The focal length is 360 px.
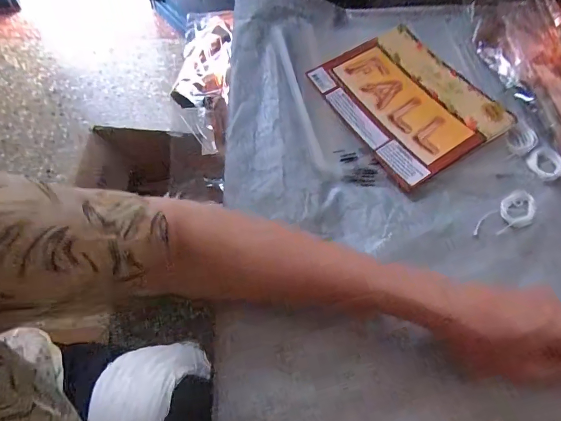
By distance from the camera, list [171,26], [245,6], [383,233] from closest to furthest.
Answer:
[383,233]
[245,6]
[171,26]

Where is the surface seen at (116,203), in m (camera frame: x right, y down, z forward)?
(-0.118, -0.005, 0.257)

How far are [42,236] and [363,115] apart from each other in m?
0.356

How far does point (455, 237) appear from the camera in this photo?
381 mm

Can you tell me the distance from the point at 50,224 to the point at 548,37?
1.838ft

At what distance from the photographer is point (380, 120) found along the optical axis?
1.443 ft

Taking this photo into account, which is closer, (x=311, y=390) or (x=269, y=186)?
(x=311, y=390)

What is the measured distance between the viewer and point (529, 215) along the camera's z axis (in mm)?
391

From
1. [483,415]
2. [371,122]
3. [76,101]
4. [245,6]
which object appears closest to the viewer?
[483,415]

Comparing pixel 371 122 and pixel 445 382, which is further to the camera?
pixel 371 122

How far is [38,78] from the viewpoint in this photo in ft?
4.672

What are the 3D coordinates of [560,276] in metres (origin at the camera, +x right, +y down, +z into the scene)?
(0.274, 0.065, 0.369)

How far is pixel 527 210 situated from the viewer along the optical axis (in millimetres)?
393

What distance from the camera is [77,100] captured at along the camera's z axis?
4.551ft

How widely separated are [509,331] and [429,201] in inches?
6.26

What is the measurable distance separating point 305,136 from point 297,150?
0.082 feet

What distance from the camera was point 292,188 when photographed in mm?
395

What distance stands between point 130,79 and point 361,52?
4.266 ft

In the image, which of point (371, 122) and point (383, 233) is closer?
point (383, 233)

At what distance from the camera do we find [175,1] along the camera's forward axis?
155.9 centimetres

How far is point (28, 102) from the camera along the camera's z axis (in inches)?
55.29

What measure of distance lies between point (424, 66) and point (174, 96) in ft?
1.066

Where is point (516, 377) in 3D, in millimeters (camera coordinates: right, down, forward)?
(195, 139, 310)
